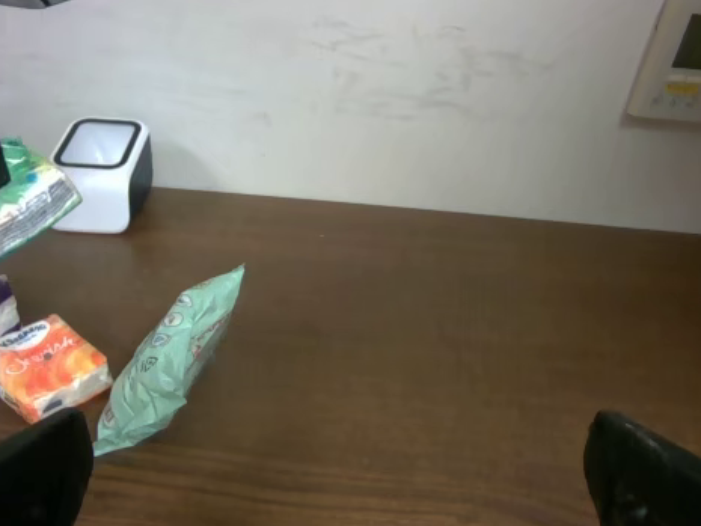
From the look of it, the surface at (493, 45) is 53.9 centimetres from the camera.
From the look of it, the surface at (267, 430) is 30.4 centimetres from the camera.
From the look of it, the surface at (103, 171) is 47.9 centimetres from the camera.
From the look of it, the surface at (611, 330) is 43.7 centimetres from the camera.
From the look of it, the surface at (587, 416) is 34.2 centimetres from the camera.
From the look of it, the surface at (471, 220) is 61.7 centimetres from the camera.
Along the camera's viewing axis, the surface at (213, 103) is 56.8 centimetres out.
